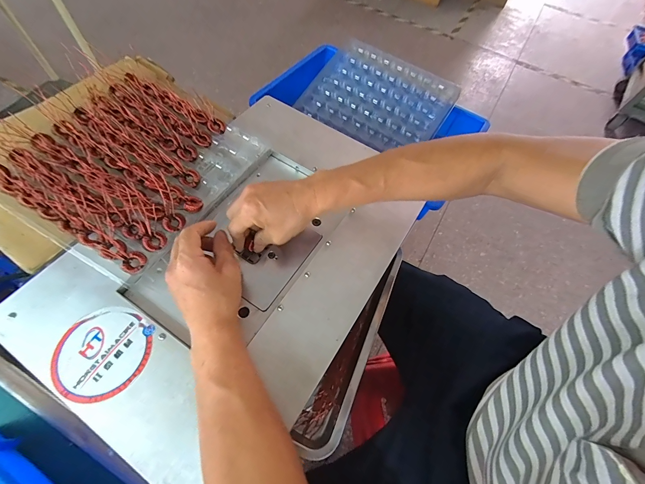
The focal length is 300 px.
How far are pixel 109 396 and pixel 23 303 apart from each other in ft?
0.512

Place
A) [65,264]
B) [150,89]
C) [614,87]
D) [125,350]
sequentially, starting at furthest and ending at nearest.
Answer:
[614,87], [150,89], [65,264], [125,350]

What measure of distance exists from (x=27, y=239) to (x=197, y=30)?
7.083ft

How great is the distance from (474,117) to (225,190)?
1.760ft

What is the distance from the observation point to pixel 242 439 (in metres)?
0.254

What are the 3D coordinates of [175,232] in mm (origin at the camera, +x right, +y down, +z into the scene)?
(-193, -13, 390)

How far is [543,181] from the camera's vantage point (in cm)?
28.6

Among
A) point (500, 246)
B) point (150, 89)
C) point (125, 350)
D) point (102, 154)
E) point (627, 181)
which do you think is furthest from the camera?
point (500, 246)

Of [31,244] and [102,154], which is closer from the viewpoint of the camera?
[31,244]

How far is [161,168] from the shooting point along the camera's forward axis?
16.68 inches

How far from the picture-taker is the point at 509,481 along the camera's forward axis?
28.9 cm

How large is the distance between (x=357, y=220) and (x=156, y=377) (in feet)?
1.038

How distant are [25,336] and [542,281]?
4.971 ft

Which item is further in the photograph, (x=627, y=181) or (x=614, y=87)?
(x=614, y=87)

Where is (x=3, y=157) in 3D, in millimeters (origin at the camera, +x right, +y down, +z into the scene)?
(-417, -111, 388)

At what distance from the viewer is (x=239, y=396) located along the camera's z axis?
0.272 metres

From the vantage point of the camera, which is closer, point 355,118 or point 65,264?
point 65,264

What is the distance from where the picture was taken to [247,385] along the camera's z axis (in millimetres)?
283

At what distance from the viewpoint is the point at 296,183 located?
1.184 ft

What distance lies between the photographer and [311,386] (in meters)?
0.323

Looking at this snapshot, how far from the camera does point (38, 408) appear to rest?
1.078ft

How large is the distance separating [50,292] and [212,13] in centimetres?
222.8

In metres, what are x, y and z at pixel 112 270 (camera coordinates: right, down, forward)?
(-0.251, 0.034, 0.355)
